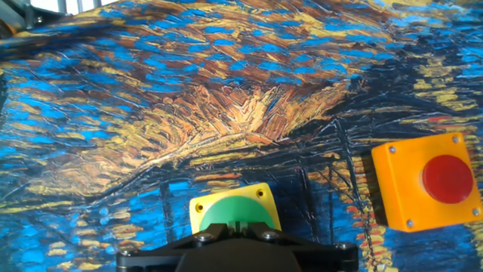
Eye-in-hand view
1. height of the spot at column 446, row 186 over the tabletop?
The spot at column 446, row 186 is 0.086 m above the tabletop.
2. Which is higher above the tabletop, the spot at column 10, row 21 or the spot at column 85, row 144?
The one that's higher is the spot at column 10, row 21.
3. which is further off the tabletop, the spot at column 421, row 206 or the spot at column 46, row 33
Of the spot at column 421, row 206 and the spot at column 46, row 33, the spot at column 421, row 206 is higher.
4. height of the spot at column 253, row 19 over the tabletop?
The spot at column 253, row 19 is 0.000 m above the tabletop.
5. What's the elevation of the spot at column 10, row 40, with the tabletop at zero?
Relative to the tabletop, the height of the spot at column 10, row 40 is 0.018 m.
